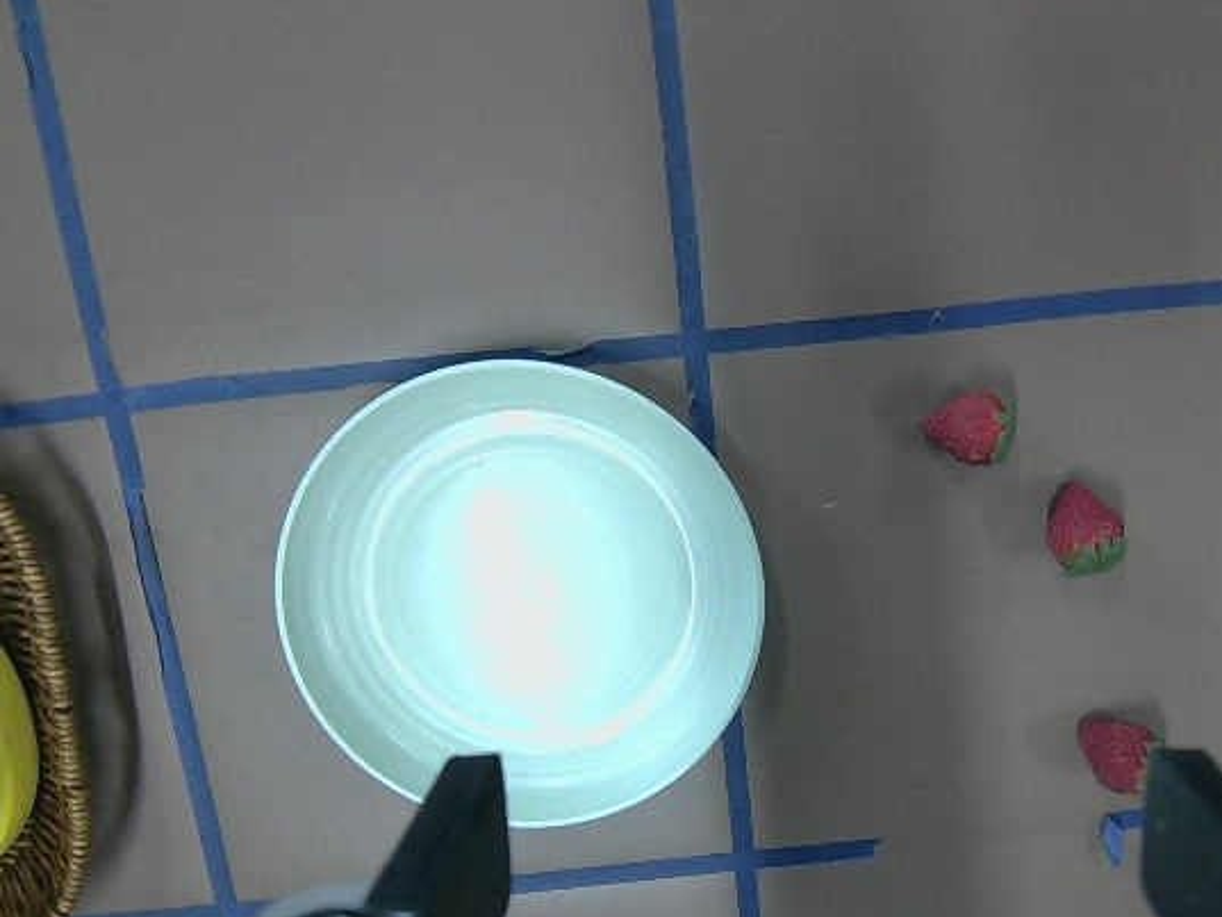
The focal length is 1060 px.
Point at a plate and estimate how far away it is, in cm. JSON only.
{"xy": [517, 572], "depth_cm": 45.1}
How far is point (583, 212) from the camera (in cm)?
42.4
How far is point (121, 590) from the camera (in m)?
0.453
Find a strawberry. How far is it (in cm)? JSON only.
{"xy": [972, 424], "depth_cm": 42.0}
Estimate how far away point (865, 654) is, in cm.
47.2
